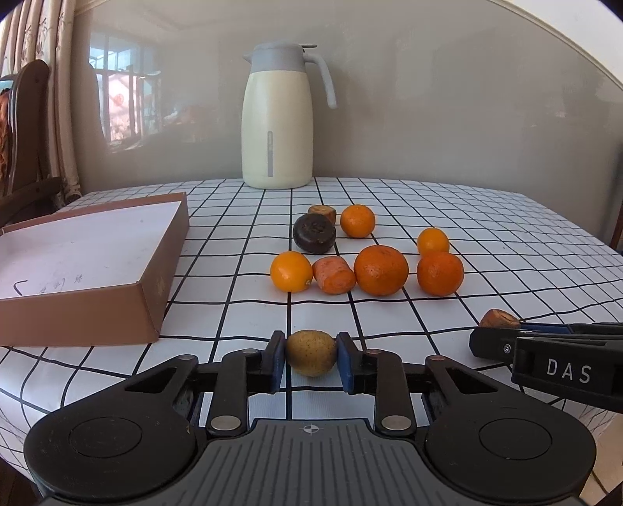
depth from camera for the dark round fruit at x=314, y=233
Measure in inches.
I'd say 11.0 in.
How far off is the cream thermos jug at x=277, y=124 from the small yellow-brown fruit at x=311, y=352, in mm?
It's about 422 mm.
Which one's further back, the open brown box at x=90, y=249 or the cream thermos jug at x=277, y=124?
The cream thermos jug is further away.
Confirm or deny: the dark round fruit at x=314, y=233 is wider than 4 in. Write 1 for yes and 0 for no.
0
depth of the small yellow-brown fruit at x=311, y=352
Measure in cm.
13.5 cm, roughly.
